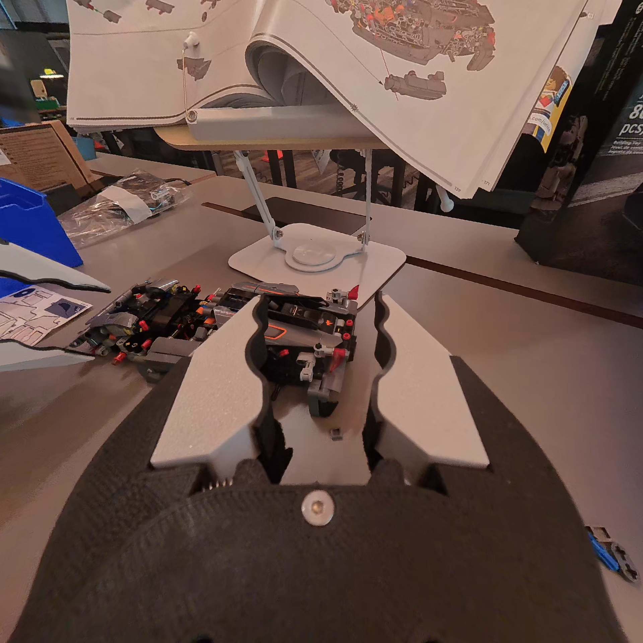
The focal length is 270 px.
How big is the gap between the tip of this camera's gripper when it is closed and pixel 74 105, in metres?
0.38

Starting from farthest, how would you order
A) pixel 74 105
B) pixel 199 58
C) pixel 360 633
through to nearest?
pixel 74 105 → pixel 199 58 → pixel 360 633

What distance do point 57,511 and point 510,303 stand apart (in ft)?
1.41

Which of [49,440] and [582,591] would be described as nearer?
[582,591]

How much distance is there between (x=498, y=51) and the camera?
0.704 feet

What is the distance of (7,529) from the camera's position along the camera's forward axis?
174 mm

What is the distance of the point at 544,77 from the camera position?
211 millimetres

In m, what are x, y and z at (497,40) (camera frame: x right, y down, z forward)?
(0.141, -0.224, 0.215)

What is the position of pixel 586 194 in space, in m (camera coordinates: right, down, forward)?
(0.282, -0.135, 0.286)

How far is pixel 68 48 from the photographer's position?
1.12 meters

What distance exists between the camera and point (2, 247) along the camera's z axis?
18.2 cm

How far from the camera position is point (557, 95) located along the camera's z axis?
0.694ft

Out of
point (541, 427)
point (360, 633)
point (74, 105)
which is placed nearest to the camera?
point (360, 633)

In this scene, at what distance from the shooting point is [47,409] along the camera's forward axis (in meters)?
0.24

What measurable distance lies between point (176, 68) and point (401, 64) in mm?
232

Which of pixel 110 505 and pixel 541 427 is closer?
pixel 110 505

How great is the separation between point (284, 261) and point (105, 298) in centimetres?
24.2

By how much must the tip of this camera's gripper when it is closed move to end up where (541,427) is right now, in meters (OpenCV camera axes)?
(0.161, 0.093, 0.046)

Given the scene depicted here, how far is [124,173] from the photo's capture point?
84.5 cm

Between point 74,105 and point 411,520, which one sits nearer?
point 411,520

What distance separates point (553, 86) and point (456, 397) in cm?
28.3

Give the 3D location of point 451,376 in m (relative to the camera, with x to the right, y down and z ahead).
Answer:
(0.040, 0.017, 0.083)

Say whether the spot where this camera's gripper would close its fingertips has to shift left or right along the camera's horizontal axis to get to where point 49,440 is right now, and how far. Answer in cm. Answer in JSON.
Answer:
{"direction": "left", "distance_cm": 21.9}

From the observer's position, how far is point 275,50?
0.624 ft

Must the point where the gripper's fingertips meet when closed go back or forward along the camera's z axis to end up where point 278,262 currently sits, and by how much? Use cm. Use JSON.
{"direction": "forward", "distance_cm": 23.8}

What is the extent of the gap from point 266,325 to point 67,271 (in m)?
0.19

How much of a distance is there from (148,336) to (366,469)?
0.732 ft
